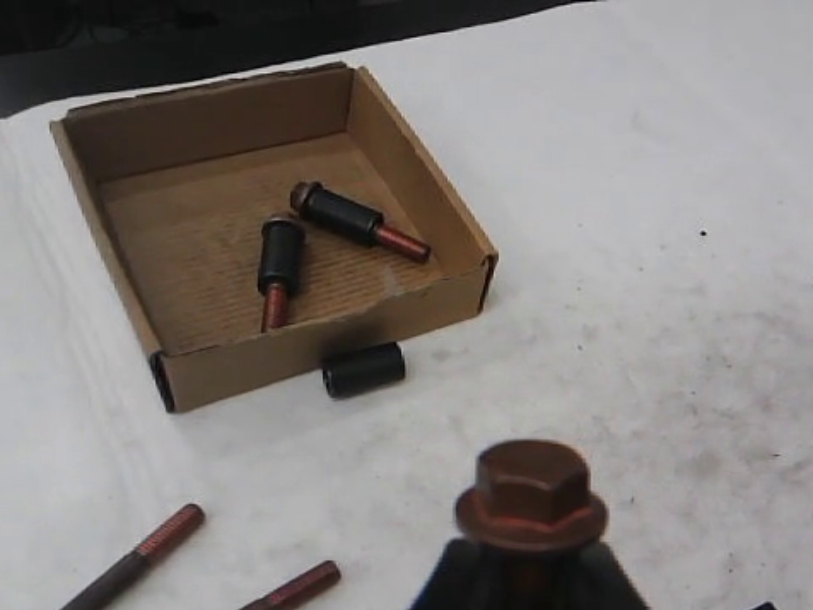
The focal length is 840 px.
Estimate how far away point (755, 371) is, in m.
0.417
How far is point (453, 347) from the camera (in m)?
0.396
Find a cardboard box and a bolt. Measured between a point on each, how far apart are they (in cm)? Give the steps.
Cardboard box: pixel (296, 342), depth ≈ 35.2 cm
Bolt: pixel (530, 496), depth ≈ 10.7 cm
Offset across the image ≈ 9.9 cm
Depth offset = 35.2 − 10.7 = 24.5 cm
Distance = √(offset across the image² + depth offset²) = √(9.9² + 24.5²) = 26.4 cm
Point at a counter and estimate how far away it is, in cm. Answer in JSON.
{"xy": [791, 257], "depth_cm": 47.3}
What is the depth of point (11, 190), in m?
0.411
